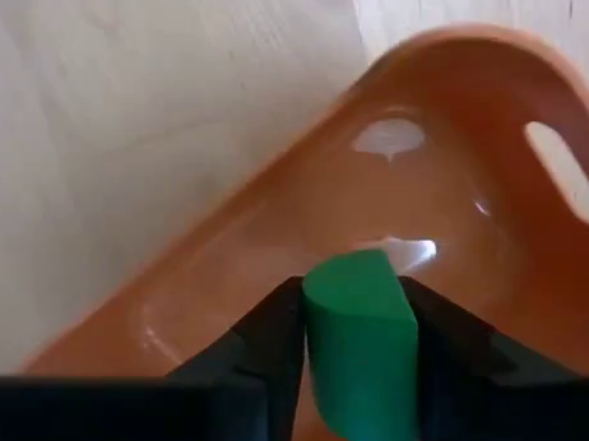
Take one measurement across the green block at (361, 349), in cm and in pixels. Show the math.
Actual span: about 2.2 cm
Opposite edges: (309, 354), (417, 345)
Span in pixels = sqrt((417 - 309)^2 + (354 - 345)^2) = 108 px
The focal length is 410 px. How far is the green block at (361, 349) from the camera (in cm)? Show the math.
Depth = focal length * actual span / span in pixels = 410 * 2.2 / 108 = 8.4 cm
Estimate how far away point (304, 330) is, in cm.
9.1
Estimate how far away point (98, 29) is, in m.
0.126
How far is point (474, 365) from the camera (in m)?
0.062
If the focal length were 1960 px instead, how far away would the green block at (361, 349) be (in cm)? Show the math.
Depth = focal length * actual span / span in pixels = 1960 * 2.2 / 108 = 39.9 cm
